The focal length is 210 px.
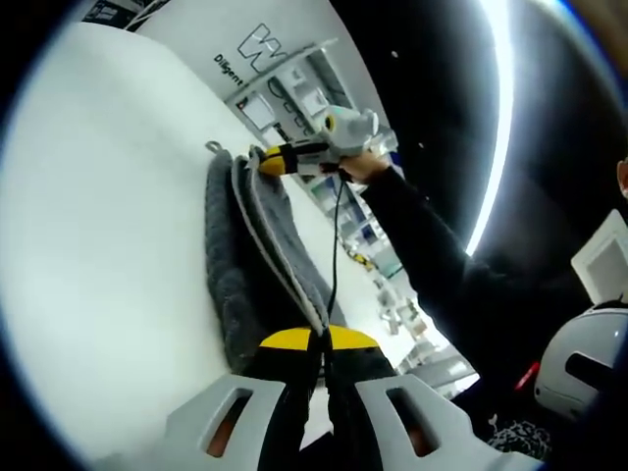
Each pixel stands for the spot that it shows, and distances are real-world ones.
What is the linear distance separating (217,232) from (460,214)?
4.380 meters

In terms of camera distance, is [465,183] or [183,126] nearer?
[183,126]

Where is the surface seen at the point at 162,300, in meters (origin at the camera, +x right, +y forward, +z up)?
(-0.089, 0.091, -0.038)

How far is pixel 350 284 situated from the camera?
2.175ft

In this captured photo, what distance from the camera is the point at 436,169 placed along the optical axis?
10.475 ft

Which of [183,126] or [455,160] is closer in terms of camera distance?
[183,126]

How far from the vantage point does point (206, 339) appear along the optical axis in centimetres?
10.2

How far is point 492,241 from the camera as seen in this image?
2855 millimetres

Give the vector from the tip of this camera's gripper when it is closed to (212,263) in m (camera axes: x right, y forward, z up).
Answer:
(-0.080, 0.024, 0.028)

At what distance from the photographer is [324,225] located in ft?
3.704

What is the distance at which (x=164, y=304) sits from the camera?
0.090m

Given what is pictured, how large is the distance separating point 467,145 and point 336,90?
76.59 inches

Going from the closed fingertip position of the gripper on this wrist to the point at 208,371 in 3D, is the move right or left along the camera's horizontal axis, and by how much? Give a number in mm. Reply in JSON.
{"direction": "left", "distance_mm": 59}

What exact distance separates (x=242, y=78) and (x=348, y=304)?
8.918ft

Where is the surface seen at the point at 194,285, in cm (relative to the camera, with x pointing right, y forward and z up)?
(-8.6, 12.4, -3.5)

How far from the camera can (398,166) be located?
13.644ft

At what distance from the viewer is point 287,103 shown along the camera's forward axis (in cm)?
238.2

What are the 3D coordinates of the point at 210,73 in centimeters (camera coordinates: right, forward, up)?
(-127.2, 165.2, 191.5)

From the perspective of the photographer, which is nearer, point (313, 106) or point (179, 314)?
point (179, 314)

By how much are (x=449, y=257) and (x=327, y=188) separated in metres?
3.151

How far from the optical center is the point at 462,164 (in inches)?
98.14

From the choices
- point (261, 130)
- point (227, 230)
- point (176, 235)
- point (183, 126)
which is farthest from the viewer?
point (261, 130)

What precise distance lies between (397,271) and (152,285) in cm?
239.2

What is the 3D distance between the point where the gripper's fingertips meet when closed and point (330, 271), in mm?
410

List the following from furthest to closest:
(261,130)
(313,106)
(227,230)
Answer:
(261,130), (313,106), (227,230)

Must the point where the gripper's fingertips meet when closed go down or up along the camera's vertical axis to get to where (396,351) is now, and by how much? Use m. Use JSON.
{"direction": "down", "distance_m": 0.342}

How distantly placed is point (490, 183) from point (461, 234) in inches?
93.15
